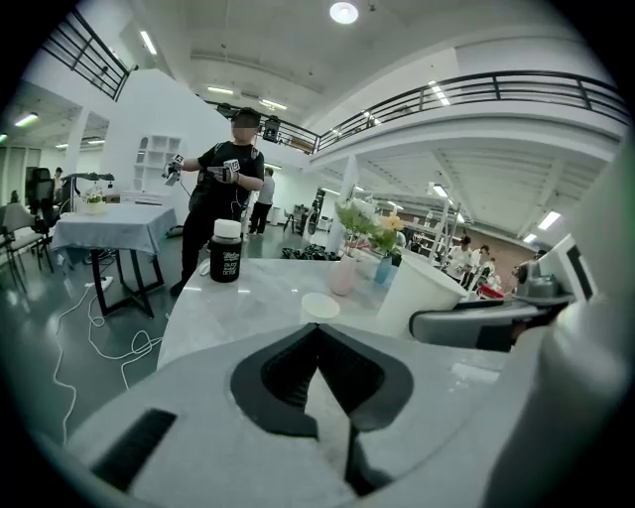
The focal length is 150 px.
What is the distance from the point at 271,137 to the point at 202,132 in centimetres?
244.4

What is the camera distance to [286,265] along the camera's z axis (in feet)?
1.888

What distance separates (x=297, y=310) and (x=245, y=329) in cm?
12.9

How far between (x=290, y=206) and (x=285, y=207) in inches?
7.11

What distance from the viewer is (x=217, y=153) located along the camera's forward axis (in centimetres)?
82.0

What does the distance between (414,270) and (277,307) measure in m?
0.302

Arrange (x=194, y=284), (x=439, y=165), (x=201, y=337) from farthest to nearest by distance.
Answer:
1. (x=439, y=165)
2. (x=194, y=284)
3. (x=201, y=337)

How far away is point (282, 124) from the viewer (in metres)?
4.042

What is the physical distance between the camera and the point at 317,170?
4.656 m

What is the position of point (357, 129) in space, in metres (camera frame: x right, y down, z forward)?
(1.038, -3.120, 3.215)

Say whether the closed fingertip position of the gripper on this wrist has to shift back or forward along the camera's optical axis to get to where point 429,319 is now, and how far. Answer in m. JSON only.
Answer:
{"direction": "back", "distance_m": 0.019}

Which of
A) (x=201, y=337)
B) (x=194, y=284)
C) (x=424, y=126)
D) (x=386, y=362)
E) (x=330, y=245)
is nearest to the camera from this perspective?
(x=386, y=362)

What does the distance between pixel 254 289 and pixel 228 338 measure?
0.168 m

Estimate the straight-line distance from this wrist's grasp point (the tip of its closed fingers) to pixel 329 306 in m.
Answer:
0.163

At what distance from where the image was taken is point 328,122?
404.7 centimetres

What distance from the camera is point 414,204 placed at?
238.1 centimetres

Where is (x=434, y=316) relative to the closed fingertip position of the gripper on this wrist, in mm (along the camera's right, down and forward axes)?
(78, -4, -20)

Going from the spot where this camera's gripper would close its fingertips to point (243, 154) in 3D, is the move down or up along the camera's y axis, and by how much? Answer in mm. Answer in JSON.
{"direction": "up", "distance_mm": 716}

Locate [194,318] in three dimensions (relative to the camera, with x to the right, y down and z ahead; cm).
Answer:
(-22.8, 13.0, 21.7)

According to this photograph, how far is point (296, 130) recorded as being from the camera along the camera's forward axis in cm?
425.2

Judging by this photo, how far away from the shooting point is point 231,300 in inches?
11.99

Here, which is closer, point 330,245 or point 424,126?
point 424,126

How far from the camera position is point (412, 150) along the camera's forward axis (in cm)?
196.4

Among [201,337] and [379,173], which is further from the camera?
[379,173]

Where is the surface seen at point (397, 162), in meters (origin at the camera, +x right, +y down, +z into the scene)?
(1.838, -2.015, 2.938)

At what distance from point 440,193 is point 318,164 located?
135.81 inches

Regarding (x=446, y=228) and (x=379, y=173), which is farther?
(x=379, y=173)
